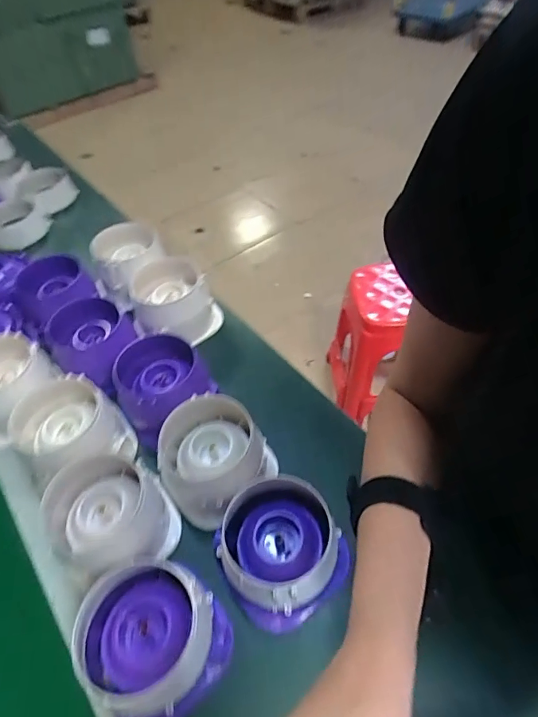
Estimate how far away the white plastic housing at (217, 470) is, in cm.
56.8
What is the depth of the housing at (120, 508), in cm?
52.5
